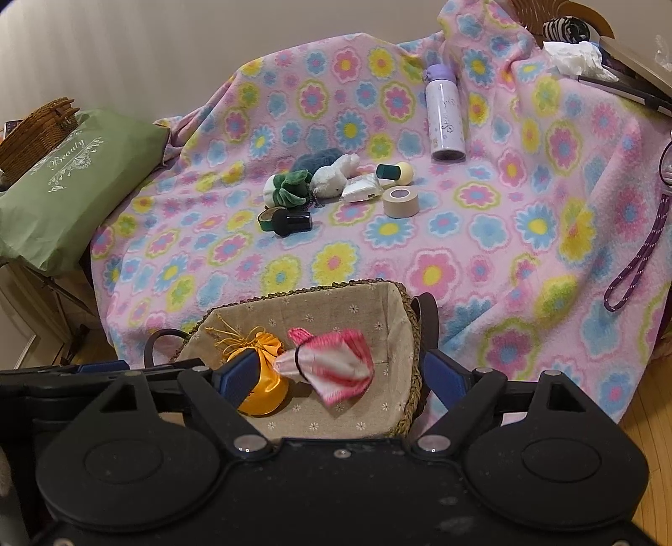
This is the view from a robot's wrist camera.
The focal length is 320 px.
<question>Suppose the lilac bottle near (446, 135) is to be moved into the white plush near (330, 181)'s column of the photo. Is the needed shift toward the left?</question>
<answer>yes</answer>
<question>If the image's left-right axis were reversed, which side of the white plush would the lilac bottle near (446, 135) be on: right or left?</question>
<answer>left</answer>
